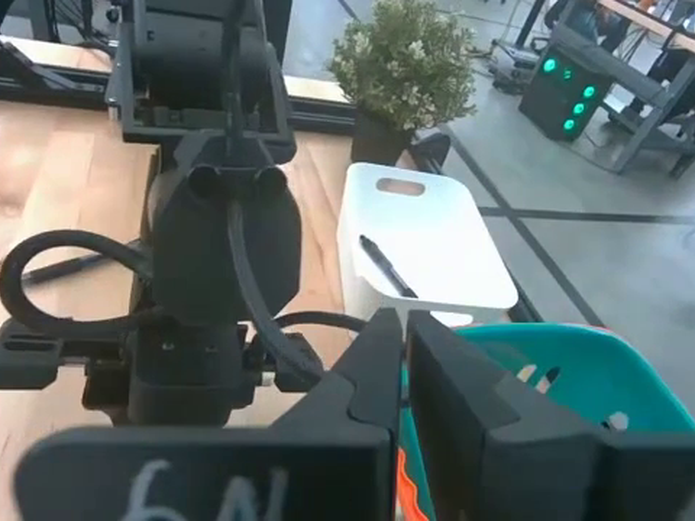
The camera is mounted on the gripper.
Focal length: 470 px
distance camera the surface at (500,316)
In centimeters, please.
39.3 cm or so.
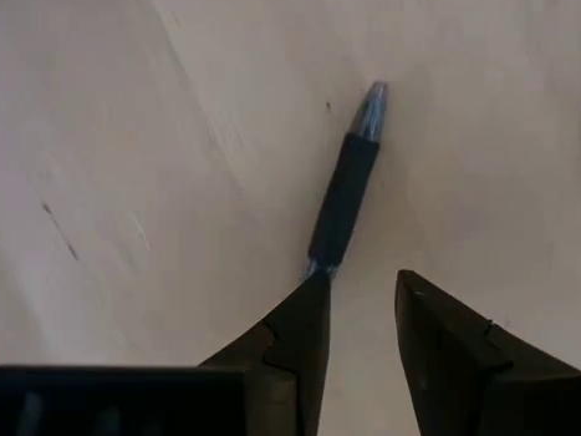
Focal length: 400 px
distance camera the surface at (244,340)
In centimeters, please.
6.7 cm or so.
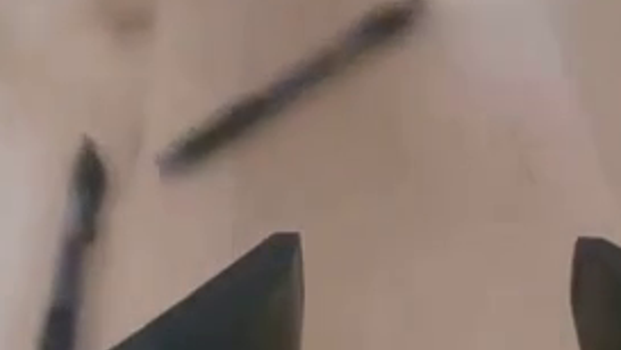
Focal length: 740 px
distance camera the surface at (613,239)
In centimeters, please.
23.9 cm or so.
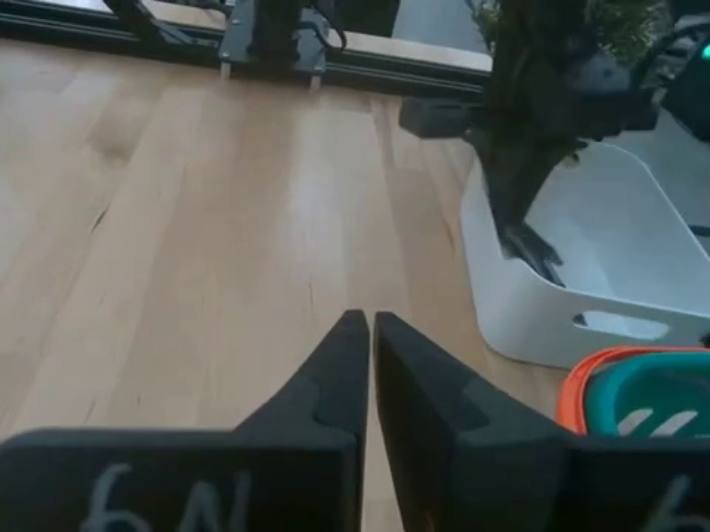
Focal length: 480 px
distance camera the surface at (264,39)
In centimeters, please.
54.3 cm or so.
